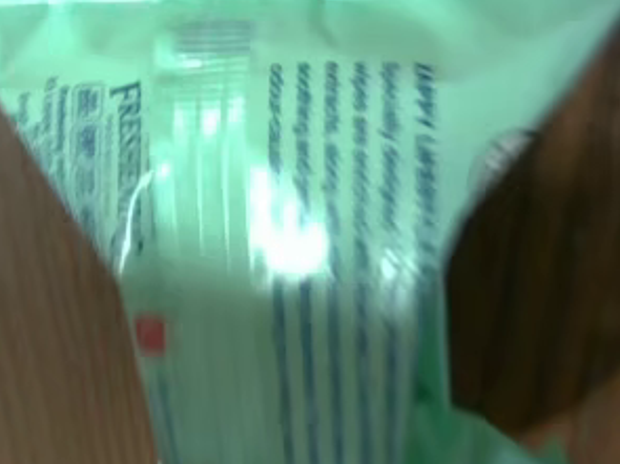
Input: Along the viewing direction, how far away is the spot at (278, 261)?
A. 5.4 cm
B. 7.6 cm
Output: B
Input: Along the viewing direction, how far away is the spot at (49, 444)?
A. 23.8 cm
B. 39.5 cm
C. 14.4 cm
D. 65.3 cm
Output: C
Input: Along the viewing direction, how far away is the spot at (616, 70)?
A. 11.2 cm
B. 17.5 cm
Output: A
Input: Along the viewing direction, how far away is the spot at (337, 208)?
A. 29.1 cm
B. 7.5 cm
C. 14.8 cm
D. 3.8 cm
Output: B
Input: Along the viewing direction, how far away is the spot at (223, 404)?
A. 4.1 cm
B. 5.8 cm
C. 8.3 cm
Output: C
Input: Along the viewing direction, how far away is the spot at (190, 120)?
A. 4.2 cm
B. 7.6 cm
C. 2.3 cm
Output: B
